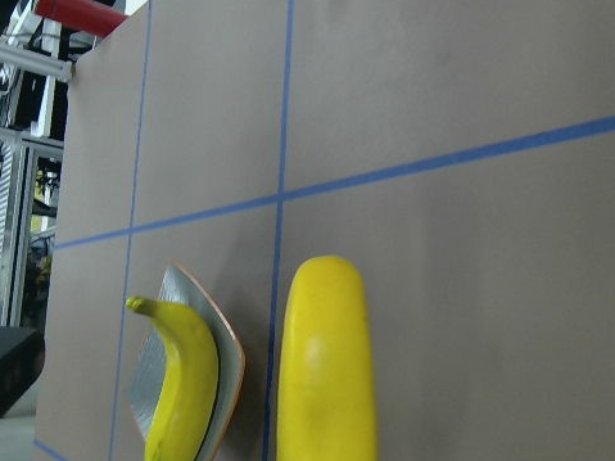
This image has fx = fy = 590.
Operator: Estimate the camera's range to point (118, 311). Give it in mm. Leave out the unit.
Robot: 963
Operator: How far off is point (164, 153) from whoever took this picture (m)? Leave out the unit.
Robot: 0.901
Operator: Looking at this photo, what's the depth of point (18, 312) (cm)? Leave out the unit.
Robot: 176.3
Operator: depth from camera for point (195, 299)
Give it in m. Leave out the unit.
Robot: 0.658
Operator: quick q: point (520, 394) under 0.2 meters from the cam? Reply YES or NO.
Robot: NO
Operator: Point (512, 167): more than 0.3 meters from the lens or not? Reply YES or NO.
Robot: YES
